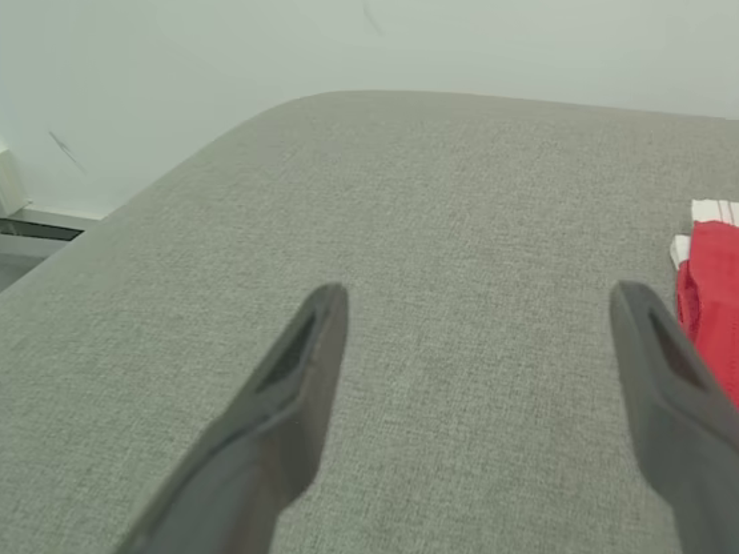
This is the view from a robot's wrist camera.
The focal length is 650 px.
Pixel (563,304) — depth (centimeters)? 26.7 cm.
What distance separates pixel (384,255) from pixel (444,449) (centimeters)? 11.7 cm.
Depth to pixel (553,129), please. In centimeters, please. 42.6 cm.
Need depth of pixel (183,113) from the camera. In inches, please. 32.6 in.
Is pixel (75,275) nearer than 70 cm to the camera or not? Yes.
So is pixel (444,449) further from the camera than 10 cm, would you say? Yes.
